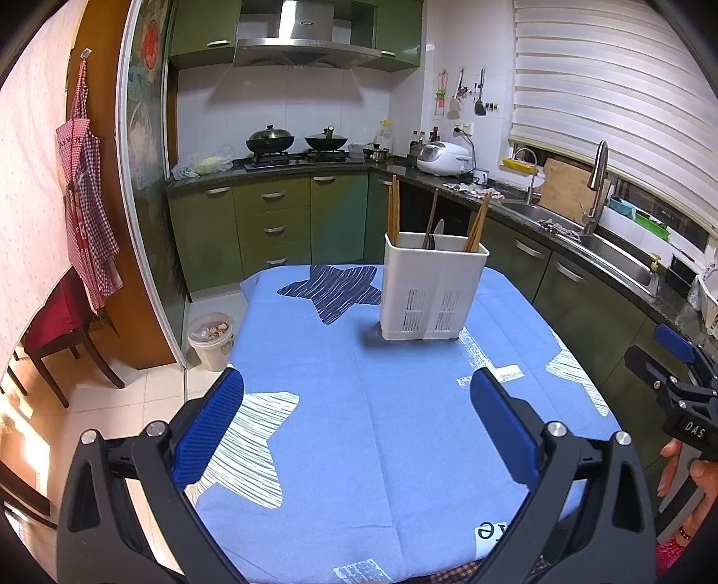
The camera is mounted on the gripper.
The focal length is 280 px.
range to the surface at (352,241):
1987 millimeters
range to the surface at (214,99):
1434 millimeters
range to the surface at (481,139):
1451 millimeters
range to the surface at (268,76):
1503 millimeters
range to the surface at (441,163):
1434 millimeters
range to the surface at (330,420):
311 millimeters
